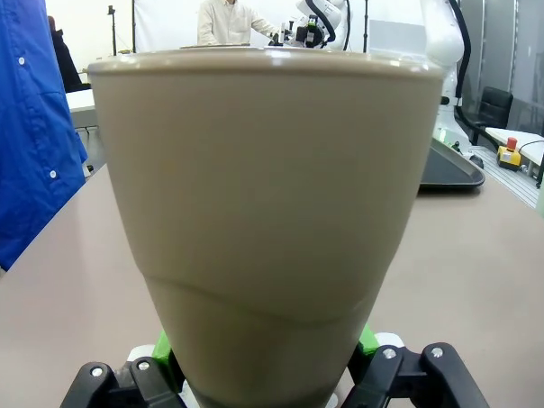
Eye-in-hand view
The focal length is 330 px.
Point to the cup, then give the depth in cm.
(265, 229), 6.2 cm
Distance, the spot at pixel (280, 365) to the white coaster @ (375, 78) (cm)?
I'd need a view that shows the white coaster, and this one doesn't.
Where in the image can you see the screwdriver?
I can't see the screwdriver here.
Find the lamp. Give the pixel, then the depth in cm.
I can't spot any lamp.
